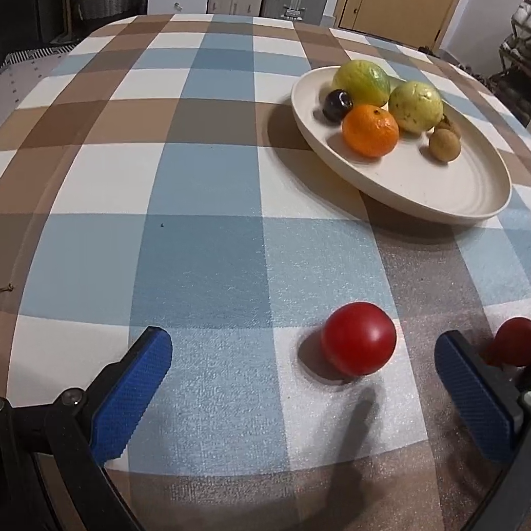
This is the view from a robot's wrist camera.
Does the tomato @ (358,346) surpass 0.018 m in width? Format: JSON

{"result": true}

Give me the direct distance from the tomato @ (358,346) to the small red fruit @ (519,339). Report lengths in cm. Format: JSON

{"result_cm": 10.2}

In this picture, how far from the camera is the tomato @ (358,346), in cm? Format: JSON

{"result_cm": 12.1}

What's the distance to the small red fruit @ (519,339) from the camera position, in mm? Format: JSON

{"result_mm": 140}

